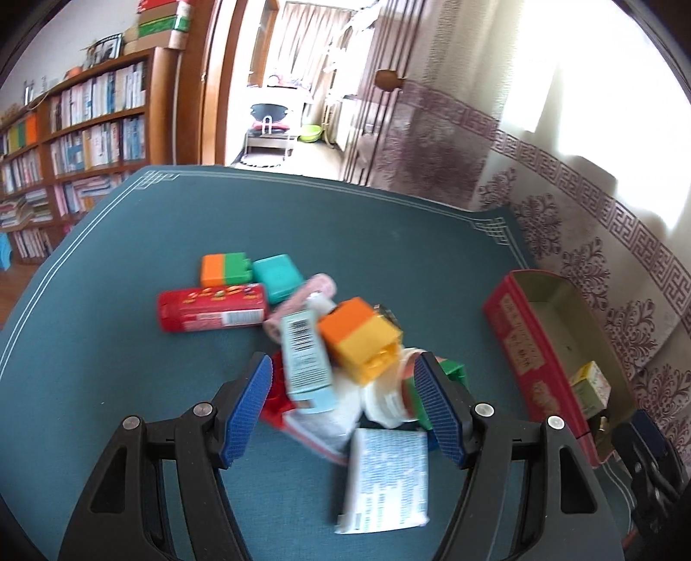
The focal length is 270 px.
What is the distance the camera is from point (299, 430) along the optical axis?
133 millimetres

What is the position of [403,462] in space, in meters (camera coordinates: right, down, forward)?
(0.040, 0.113, 0.143)

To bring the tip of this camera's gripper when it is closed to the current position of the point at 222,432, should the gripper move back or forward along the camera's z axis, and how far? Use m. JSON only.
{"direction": "back", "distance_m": 0.066}

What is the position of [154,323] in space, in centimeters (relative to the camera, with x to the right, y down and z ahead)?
(-16.6, 3.1, 19.3)

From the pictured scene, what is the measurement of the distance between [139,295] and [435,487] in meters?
0.308

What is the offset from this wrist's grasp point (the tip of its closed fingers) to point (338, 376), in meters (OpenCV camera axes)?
(-0.002, 0.020, 0.029)

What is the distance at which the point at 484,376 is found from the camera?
0.226 metres

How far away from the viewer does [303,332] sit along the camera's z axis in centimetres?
16.2

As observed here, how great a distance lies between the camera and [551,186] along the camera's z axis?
1.130 ft

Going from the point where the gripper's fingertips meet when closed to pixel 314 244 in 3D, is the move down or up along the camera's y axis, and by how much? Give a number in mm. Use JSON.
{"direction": "up", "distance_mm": 86}

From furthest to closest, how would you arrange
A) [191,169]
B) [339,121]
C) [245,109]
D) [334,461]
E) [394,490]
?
[339,121] > [245,109] > [191,169] > [334,461] > [394,490]

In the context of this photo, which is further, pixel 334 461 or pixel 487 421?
pixel 334 461

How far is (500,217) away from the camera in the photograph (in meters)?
0.468

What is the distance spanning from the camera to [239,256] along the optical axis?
0.227 meters

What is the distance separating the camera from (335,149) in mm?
3584

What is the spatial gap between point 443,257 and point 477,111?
306 millimetres

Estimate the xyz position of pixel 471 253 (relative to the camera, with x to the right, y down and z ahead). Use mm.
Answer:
(207, -55, 383)

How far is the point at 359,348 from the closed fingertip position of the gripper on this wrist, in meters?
0.015

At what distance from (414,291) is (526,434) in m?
0.236

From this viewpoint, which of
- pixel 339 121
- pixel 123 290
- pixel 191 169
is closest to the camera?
pixel 123 290

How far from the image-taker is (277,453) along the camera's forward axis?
150 mm

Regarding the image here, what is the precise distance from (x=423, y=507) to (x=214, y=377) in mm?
175

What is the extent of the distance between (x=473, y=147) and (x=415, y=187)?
0.491 ft

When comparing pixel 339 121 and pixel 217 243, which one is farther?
pixel 339 121

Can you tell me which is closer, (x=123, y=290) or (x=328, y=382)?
(x=328, y=382)

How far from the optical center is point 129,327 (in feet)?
0.595

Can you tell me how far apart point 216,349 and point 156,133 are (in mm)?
1132
